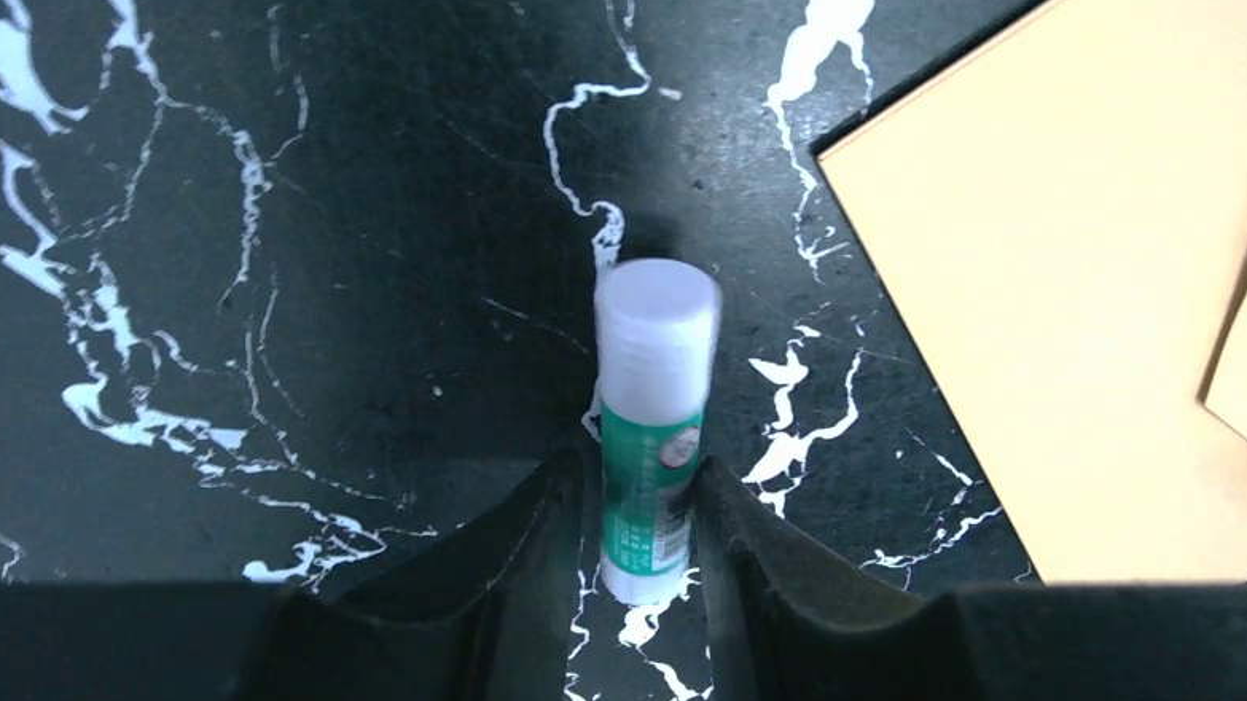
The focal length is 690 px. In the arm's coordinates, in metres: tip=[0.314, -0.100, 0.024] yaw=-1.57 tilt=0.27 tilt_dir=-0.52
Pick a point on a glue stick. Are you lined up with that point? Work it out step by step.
Glue stick: at (653, 426)
Where the gripper would land: (635, 464)
Offset right in the image ~ 0.001 m
Offset up in the image ~ 0.024 m
Image right, in the arm's axes = (cos(yaw), sin(yaw)) = (cos(-1.57), sin(-1.57)) = (0.001, -1.000)
Image up, in the arm's axes = (-sin(yaw), cos(yaw)) = (1.000, 0.001)
Move = offset right * image right + offset up * image up = 0.001 * (0.001, -1.000) + 0.024 * (1.000, 0.001) = (0.024, -0.001) m
Goal = tip + move = (0.314, -0.100) + (0.024, -0.001) = (0.338, -0.101) m
Distance to move = sqrt(0.024**2 + (-0.001)**2) = 0.024 m
Lined up (within 0.02 m)? 0.024 >= 0.02, so no
